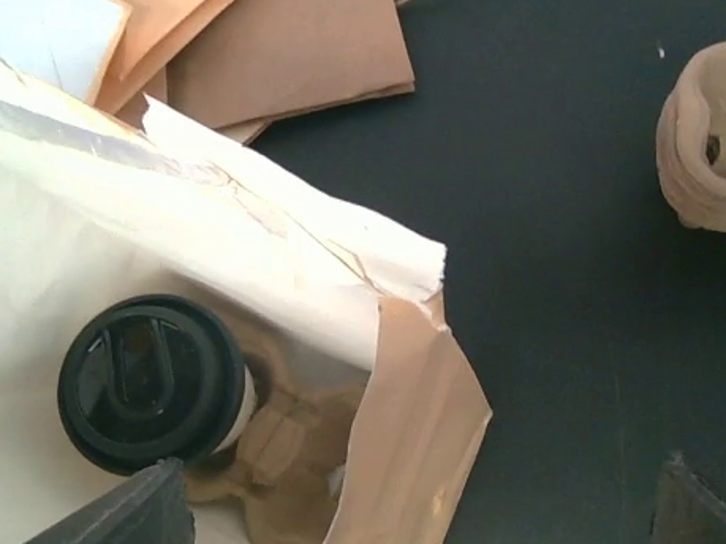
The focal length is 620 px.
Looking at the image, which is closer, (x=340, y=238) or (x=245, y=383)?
(x=340, y=238)

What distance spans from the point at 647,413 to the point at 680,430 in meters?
0.021

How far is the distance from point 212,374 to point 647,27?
1.410 feet

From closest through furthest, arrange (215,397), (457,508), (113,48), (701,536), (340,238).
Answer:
1. (701,536)
2. (340,238)
3. (215,397)
4. (457,508)
5. (113,48)

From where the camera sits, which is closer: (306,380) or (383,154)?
(306,380)

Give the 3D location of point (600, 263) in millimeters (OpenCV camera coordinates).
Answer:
(161, -6, 411)

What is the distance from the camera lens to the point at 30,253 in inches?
11.13

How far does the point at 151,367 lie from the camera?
29.6cm

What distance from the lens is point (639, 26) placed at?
19.13 inches

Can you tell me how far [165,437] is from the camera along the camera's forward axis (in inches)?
11.45

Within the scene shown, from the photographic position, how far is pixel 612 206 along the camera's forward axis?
0.426 m

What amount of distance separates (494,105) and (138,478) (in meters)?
0.443

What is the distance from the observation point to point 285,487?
0.361 meters

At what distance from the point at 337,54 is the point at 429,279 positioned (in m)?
0.410

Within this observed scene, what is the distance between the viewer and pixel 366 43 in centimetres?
50.5

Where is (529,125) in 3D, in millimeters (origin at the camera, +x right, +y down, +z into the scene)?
(127, -111, 466)

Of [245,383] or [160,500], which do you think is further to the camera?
[245,383]

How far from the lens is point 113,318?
11.78 inches

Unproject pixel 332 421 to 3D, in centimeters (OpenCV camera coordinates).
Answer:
(-1.7, 8.8, 36.5)

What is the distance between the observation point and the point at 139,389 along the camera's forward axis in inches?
11.60

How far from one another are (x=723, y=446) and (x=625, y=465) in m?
0.059

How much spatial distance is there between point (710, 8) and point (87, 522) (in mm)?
567

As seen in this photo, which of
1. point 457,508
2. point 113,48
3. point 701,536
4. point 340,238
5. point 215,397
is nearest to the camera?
point 701,536
